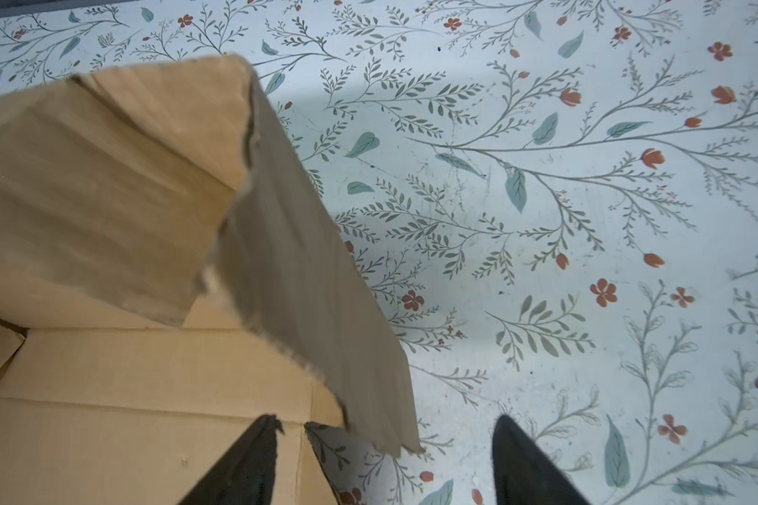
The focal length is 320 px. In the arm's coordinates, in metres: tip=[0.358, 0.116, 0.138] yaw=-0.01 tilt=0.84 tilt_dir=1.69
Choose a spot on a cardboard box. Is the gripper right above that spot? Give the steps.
Cardboard box: at (132, 195)
Spot straight below the gripper: (409, 404)
Error right in the image ≈ -0.058 m
Error up in the image ≈ 0.056 m
Image right, in the arm's axes = (cos(yaw), sin(yaw)) = (cos(-0.01), sin(-0.01)) = (1.000, -0.010)
Image up, in the arm's axes = (-sin(yaw), cos(yaw)) = (0.010, 1.000)
Move = error right × image right + error up × image up = -0.058 × (1.000, -0.010) + 0.056 × (0.010, 1.000) = (-0.057, 0.057) m
New position = tip + move = (0.358, 0.116) + (-0.057, 0.057) = (0.301, 0.173) m
Distance to move = √((-0.057)² + 0.057²) = 0.081 m
Lined up (within 0.02 m)? 0.081 ≥ 0.02, so no
